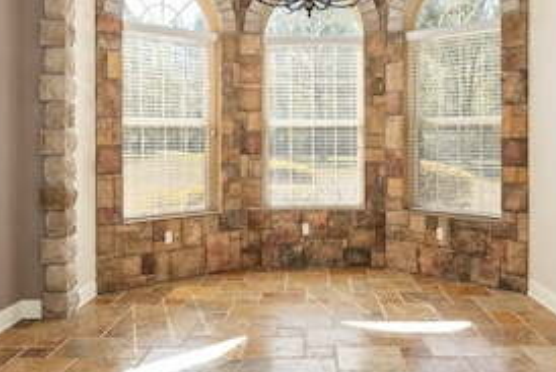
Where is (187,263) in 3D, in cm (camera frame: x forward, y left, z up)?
(524, 74, -62)

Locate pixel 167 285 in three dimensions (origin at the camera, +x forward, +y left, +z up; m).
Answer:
(5.00, 0.86, -0.76)

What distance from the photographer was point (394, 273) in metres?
5.32

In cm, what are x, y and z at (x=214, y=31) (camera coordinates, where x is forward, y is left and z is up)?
(536, 55, 134)

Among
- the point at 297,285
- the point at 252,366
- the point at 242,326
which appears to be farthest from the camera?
the point at 297,285

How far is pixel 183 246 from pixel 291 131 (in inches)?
54.3

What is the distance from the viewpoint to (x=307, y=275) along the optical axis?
5.32 m

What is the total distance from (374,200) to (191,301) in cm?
191

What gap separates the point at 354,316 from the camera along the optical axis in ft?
13.5

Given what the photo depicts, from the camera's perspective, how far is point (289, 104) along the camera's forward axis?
5.57 metres

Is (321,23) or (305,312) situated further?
(321,23)

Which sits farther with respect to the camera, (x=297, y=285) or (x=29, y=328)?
(x=297, y=285)

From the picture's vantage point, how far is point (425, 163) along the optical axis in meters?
5.36

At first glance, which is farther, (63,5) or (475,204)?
(475,204)

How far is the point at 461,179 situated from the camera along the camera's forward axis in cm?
510

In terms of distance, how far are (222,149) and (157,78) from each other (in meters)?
0.83

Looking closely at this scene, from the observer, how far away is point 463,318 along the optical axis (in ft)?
13.3

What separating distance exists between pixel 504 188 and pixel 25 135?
342 cm

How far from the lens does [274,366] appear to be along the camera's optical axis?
3.26 m

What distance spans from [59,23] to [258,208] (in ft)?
7.73

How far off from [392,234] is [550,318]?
5.43 feet

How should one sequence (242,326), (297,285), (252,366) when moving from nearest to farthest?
(252,366)
(242,326)
(297,285)

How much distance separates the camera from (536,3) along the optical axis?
4.37 metres
